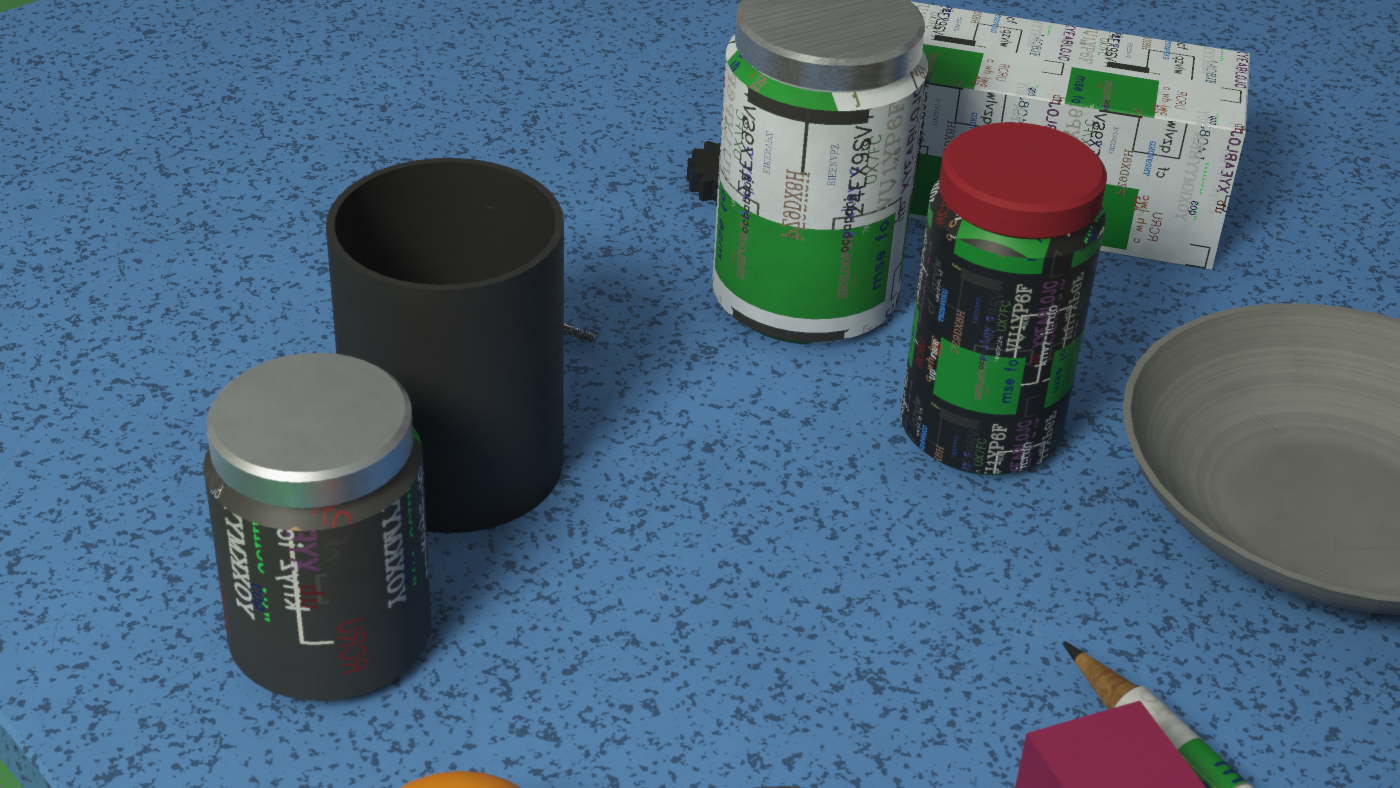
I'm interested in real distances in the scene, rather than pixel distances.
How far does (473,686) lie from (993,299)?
0.768ft

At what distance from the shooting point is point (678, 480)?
0.795 meters

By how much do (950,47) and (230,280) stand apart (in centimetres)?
33.8

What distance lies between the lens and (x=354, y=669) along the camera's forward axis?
68.3cm

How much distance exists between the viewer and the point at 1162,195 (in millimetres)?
907

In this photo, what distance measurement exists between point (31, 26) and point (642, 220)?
1.167 feet

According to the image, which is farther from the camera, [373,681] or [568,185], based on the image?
[568,185]

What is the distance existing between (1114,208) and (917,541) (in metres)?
0.225

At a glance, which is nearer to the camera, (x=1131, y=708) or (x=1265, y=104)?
(x=1131, y=708)

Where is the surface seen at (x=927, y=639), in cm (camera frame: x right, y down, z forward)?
(8.2, 8.8, 73.3)

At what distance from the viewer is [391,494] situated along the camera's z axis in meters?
0.653

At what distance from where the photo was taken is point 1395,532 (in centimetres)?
78.4

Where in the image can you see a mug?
[460,334]

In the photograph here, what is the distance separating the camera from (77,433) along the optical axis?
2.628 feet

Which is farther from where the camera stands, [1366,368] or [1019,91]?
[1019,91]

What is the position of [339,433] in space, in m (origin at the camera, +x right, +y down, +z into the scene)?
(-0.115, 0.013, 0.647)

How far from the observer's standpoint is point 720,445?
2.667 ft

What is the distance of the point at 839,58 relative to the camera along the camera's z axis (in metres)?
0.781
